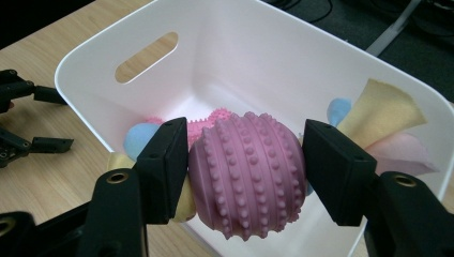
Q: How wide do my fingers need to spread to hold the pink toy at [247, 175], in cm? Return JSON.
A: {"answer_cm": 4.5}
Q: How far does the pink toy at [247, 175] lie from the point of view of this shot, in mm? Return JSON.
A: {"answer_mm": 87}
